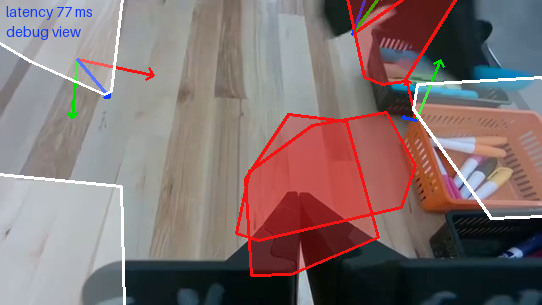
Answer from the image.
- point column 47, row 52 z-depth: 13 inches
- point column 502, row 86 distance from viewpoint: 7 inches
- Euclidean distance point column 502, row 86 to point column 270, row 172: 8 inches
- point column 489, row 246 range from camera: 11 inches
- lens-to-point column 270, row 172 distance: 12 inches
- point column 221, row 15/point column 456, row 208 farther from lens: point column 221, row 15
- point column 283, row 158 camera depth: 12 inches
